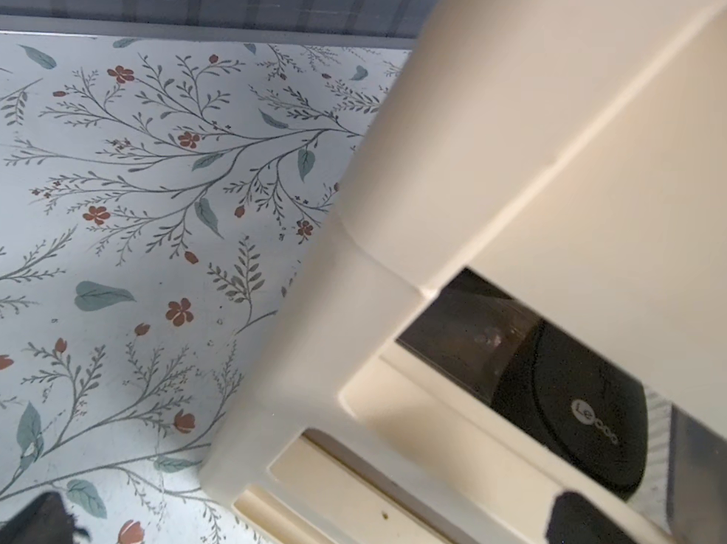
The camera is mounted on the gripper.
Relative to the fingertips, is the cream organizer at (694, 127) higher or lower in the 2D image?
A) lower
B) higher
B
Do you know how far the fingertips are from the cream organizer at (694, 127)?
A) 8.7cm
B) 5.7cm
A
